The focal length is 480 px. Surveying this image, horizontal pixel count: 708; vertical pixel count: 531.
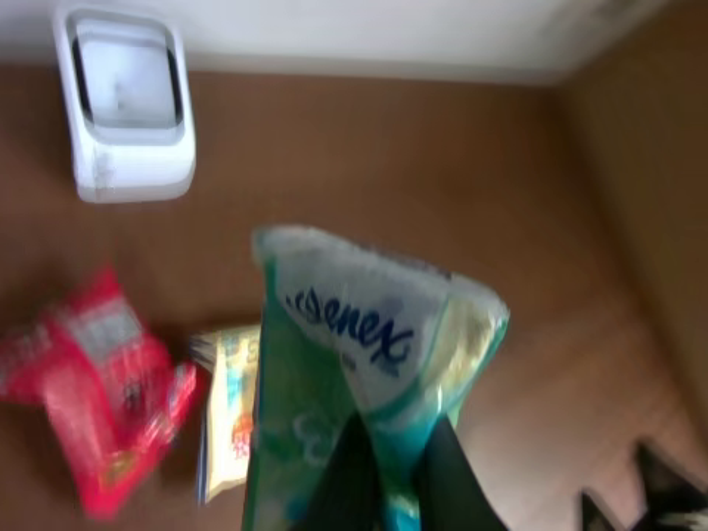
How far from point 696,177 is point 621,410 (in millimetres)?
426

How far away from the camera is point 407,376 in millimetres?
83

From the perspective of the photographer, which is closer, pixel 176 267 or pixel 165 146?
pixel 165 146

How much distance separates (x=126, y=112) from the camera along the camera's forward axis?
0.405 meters

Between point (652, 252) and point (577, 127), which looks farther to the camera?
point (577, 127)

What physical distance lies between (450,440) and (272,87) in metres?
0.567

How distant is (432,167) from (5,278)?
1.645 feet

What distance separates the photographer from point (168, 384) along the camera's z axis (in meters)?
0.391

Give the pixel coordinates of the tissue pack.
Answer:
(370,347)

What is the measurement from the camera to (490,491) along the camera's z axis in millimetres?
551

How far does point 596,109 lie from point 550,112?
3.37 inches

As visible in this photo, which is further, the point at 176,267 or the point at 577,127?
the point at 577,127

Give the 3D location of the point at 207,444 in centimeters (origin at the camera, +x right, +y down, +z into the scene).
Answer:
(-11.7, 14.5, 39.8)

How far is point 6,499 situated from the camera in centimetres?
35.2

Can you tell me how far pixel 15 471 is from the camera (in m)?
0.358

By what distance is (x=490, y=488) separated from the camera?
552 millimetres

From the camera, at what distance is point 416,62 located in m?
0.672

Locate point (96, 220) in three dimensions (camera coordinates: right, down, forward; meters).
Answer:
(-0.221, -0.039, 0.437)
